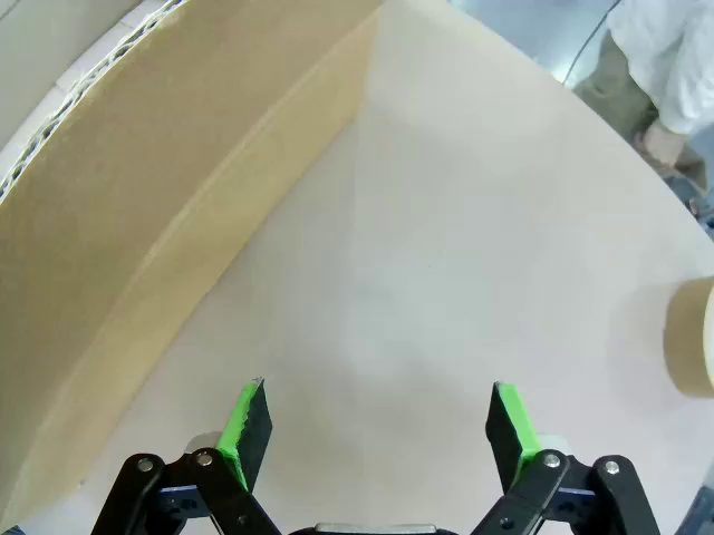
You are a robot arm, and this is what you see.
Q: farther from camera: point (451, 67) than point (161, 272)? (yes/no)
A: yes
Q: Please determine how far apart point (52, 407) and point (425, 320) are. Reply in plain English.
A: 22 cm
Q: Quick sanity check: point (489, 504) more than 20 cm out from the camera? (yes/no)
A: yes
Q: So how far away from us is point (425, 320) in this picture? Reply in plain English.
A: 26 cm.
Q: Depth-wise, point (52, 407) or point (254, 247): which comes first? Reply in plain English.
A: Pretty sure it's point (52, 407).
